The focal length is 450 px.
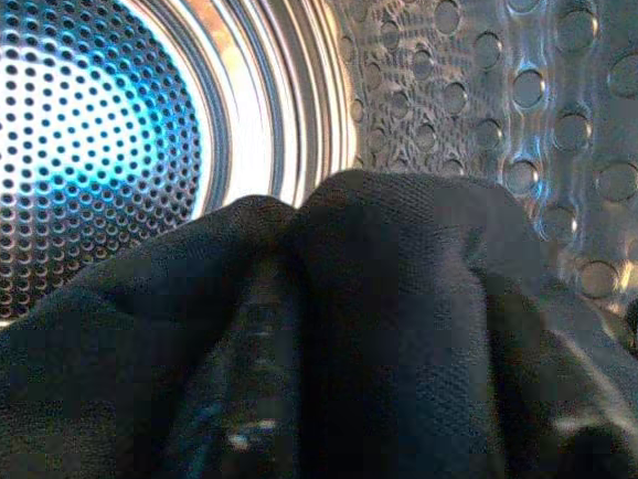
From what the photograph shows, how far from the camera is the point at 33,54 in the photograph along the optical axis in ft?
1.259

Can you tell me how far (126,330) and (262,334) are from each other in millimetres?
30

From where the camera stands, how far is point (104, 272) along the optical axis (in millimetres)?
91

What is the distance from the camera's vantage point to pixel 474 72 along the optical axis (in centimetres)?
26.9

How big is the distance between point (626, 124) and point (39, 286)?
45.9cm

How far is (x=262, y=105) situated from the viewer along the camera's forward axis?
0.453m

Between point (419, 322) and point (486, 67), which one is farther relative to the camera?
point (486, 67)

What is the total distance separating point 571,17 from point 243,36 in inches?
12.21

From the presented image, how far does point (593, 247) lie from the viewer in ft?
0.684

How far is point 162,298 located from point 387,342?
0.046 metres

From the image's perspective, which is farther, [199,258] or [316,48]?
[316,48]

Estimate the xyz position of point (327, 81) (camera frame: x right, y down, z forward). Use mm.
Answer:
(8, -152, 431)

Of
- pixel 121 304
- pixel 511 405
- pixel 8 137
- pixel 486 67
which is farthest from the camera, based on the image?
pixel 8 137

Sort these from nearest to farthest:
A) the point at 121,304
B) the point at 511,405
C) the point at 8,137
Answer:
the point at 511,405 → the point at 121,304 → the point at 8,137

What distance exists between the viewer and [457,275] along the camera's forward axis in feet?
0.222

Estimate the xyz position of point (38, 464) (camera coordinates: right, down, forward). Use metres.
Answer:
(-0.040, 0.032, 0.065)

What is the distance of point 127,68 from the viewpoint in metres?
0.419

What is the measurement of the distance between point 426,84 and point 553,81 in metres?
0.123

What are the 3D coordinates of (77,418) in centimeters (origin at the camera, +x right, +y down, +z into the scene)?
(-3.8, 2.8, 7.0)

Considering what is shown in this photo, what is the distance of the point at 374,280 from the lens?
68 mm

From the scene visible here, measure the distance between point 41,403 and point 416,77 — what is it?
323 millimetres

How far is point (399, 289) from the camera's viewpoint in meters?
0.065

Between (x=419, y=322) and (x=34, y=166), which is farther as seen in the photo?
(x=34, y=166)
